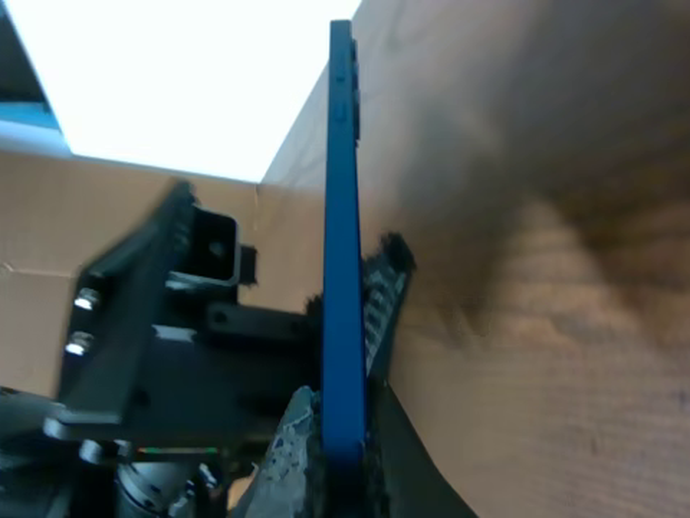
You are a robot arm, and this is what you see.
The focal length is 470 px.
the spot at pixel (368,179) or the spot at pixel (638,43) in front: The spot at pixel (638,43).
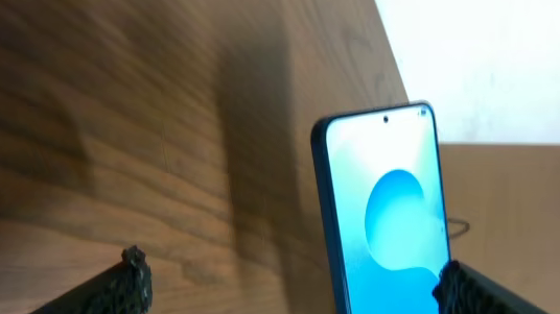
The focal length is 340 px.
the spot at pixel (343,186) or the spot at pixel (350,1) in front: The spot at pixel (343,186).
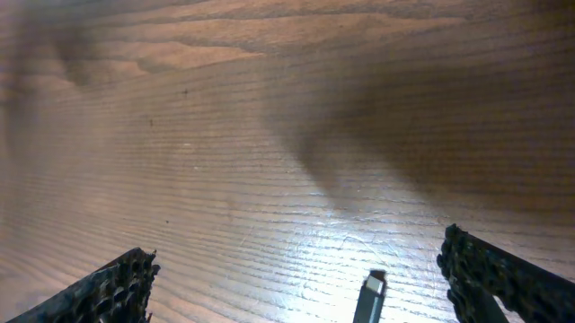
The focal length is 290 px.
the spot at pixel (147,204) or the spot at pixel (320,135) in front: The spot at pixel (320,135).
